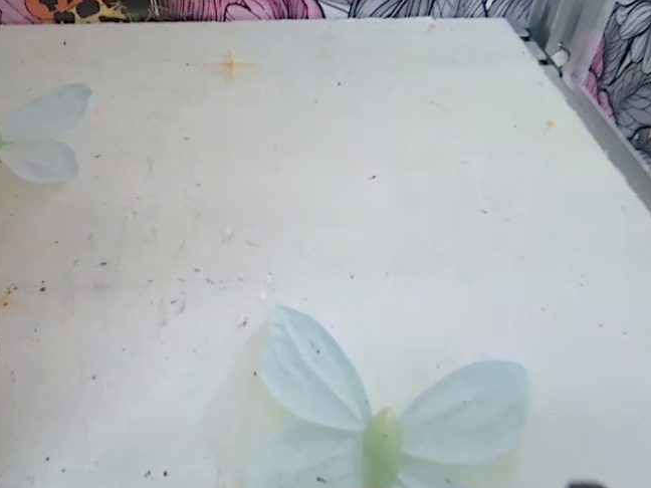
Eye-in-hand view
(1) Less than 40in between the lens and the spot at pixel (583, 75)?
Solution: Yes
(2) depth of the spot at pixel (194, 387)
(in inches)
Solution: 10.3in
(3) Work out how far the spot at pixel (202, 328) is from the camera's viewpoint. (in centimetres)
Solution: 27.9cm
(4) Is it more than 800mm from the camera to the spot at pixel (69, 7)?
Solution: No
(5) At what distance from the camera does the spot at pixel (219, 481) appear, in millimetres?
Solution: 242mm
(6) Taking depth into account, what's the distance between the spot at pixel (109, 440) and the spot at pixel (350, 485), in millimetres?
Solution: 85mm
